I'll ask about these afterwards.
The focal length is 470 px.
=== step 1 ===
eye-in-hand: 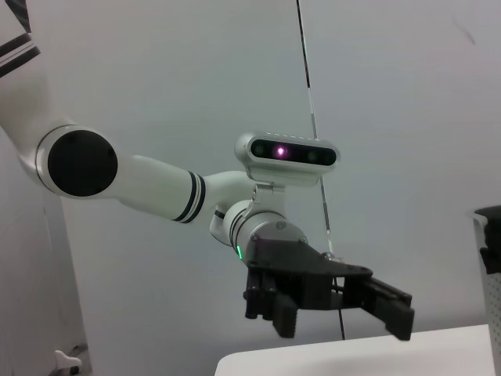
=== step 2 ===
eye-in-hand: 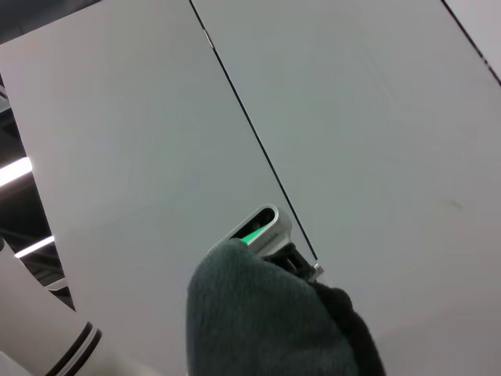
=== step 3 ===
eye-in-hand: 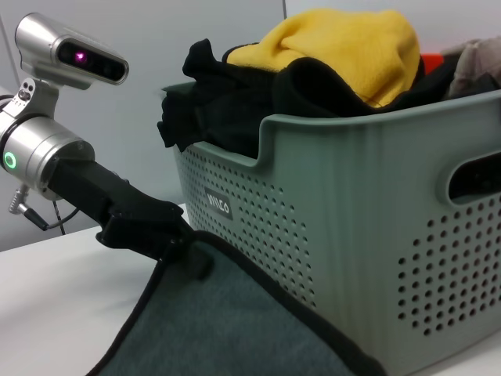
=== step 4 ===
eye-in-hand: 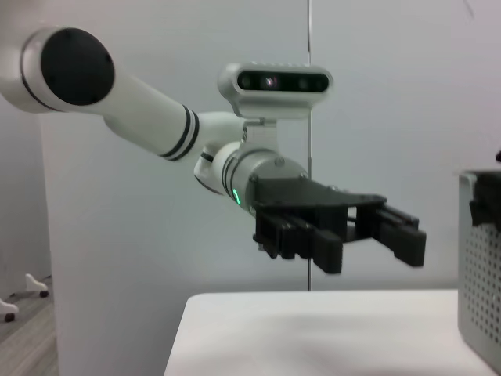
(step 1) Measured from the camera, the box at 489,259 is 0.43 meters away.
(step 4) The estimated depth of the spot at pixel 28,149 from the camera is 2.58 meters.
